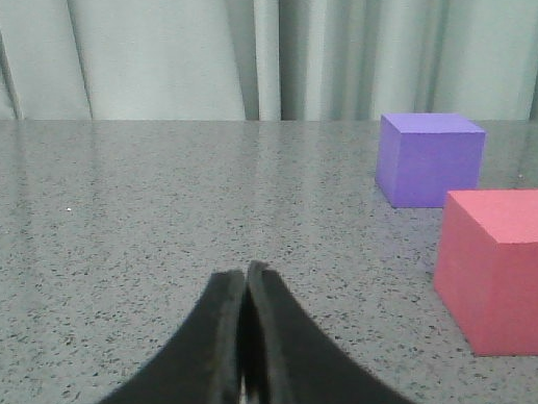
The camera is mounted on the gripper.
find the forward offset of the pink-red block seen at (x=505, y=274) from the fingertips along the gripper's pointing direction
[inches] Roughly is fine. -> 4
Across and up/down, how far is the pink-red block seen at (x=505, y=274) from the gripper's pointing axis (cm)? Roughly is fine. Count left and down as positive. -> -12, 4
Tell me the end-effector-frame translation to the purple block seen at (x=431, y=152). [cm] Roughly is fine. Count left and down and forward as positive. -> -14, 4, 26
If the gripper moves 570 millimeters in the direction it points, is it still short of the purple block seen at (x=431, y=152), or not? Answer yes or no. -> no
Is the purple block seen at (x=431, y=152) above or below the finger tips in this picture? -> above
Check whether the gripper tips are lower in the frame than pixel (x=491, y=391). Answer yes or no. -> no
